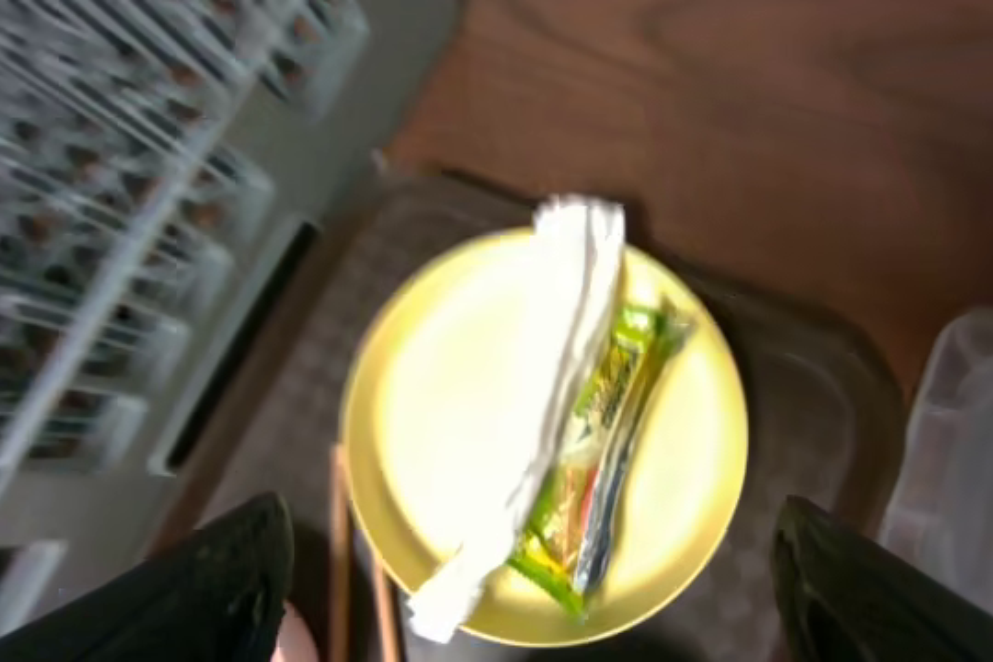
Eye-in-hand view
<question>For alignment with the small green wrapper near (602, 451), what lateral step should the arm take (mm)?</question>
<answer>Right 34 mm</answer>
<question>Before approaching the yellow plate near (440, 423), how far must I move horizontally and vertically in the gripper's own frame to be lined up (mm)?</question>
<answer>Left 43 mm / down 96 mm</answer>
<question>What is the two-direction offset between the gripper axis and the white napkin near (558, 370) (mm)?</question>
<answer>Right 14 mm / down 53 mm</answer>
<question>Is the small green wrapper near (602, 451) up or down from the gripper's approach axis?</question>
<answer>Down</answer>
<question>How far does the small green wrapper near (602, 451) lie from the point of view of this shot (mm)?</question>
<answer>267 mm</answer>
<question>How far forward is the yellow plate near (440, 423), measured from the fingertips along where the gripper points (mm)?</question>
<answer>179 mm</answer>
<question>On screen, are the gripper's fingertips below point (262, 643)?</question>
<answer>No</answer>
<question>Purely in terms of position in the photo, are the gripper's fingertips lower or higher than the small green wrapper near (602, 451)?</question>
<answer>Lower</answer>
